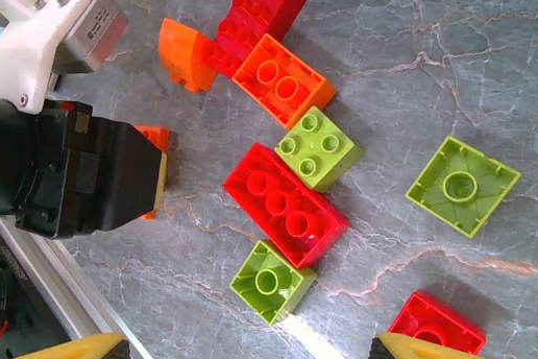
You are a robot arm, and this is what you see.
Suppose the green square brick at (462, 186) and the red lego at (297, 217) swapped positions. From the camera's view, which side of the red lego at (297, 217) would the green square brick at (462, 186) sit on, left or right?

left

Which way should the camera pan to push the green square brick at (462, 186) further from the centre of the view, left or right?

left

